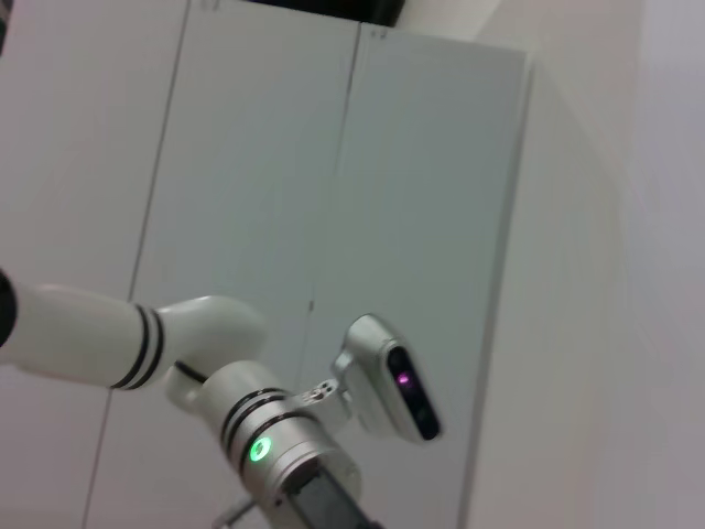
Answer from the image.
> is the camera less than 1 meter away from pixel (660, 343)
Yep.
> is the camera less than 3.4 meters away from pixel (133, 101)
Yep.
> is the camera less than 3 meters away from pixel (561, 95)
Yep.
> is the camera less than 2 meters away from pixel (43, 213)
Yep.
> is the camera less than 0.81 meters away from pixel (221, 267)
Nope.
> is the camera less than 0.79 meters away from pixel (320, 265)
Nope.
